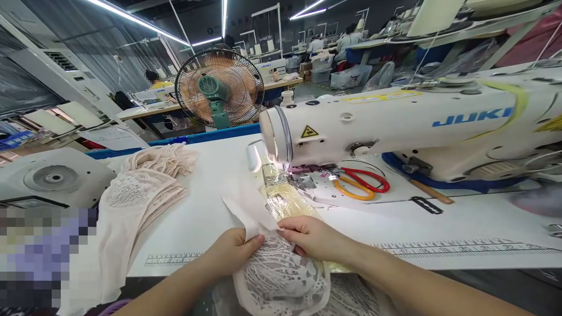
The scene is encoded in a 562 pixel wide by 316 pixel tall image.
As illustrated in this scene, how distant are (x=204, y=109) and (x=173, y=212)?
708 mm

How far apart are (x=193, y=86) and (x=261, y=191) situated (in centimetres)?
80.5

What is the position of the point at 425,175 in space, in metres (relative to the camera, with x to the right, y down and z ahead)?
(0.274, 0.045, 0.367)

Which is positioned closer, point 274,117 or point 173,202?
point 274,117

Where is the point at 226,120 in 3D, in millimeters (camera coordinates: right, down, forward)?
(-278, -257, 701)

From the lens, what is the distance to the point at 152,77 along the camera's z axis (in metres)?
1.67

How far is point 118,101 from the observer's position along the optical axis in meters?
2.20

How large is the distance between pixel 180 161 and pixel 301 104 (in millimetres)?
411

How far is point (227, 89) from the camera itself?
0.71m

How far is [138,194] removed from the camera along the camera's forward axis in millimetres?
278

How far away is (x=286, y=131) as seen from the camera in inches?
7.49

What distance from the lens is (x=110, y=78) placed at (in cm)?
221.9

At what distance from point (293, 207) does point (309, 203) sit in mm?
38

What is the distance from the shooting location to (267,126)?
0.19 meters

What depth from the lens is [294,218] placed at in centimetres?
24.6

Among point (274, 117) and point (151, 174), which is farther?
point (151, 174)

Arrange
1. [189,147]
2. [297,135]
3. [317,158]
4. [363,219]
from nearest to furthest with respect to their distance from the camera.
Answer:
[297,135] → [317,158] → [363,219] → [189,147]

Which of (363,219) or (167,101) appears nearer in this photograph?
(363,219)

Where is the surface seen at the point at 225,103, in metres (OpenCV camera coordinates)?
(-0.294, -0.394, 0.730)

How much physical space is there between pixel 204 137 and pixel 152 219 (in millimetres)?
524

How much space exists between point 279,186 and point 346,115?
25.0 centimetres

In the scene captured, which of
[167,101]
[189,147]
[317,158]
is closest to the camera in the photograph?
[317,158]

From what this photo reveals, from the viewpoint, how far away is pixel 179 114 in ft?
4.77
